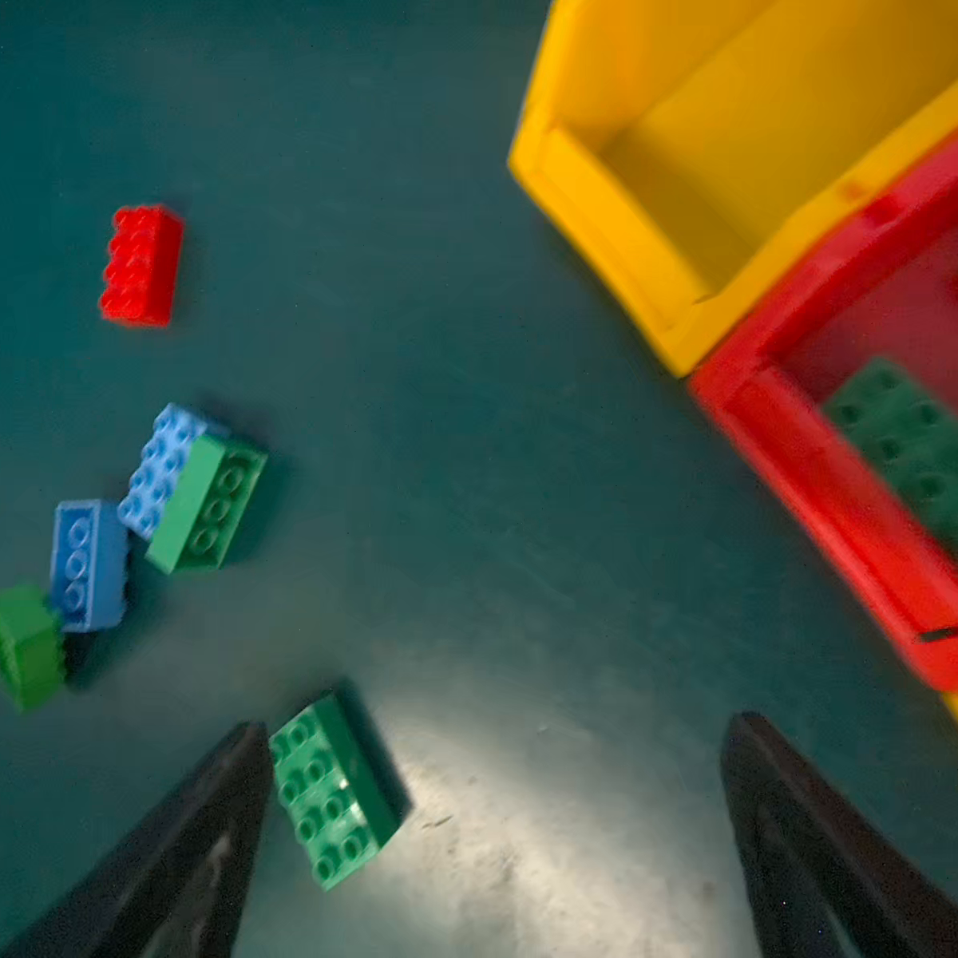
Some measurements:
Using only one horizontal arrow key, which one, left or right, walks a crosshair from the red lego seen at (146, 241) onto the green lego seen at (326, 786)?
(A) right (B) left
A

To tow the yellow container seen at (721, 124) toward the nearer side edge of the picture, do you pull it right?
(A) no (B) yes
B

If every pixel's y is replaced by the image height minus y, which side of the green lego seen at (326, 786) does the blue lego seen at (87, 573) land on, left or right?
(A) left (B) right
A

